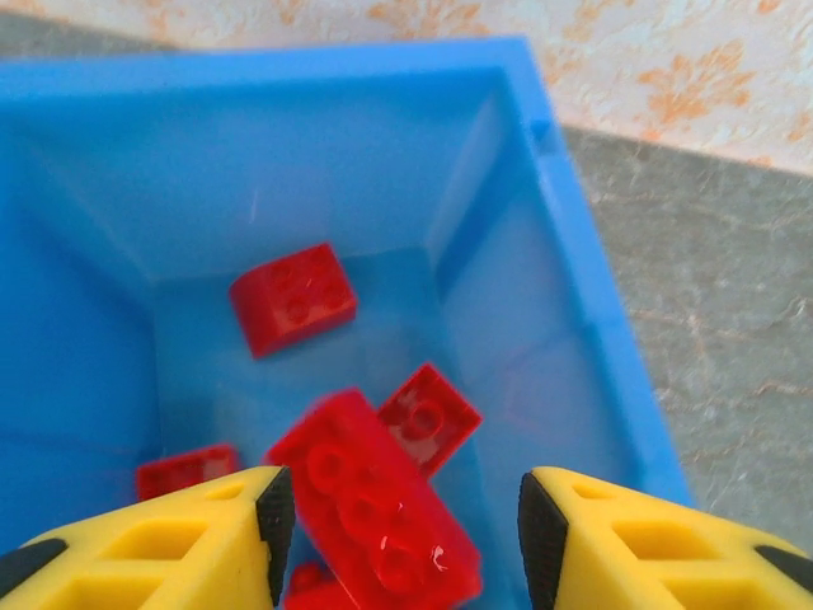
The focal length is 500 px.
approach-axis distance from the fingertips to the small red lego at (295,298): 11cm
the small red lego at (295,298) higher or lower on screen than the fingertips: higher
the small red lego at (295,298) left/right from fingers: left by 5cm
